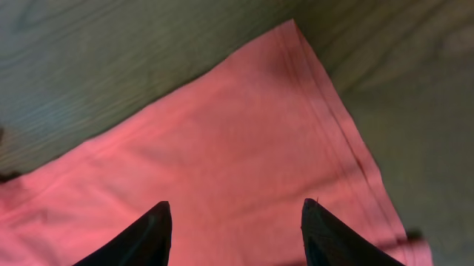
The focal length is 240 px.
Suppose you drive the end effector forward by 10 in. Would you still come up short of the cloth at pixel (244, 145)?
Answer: No
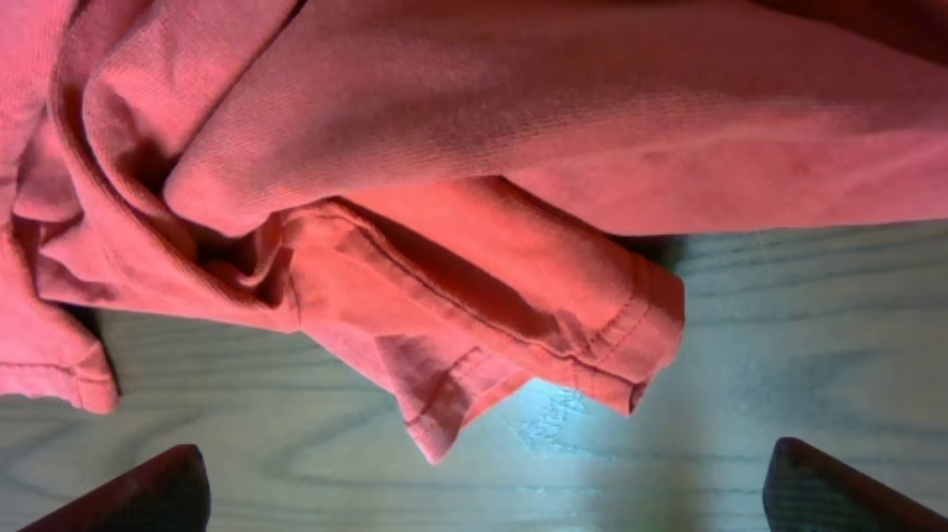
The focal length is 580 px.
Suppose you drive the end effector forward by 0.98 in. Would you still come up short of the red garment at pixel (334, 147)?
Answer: Yes
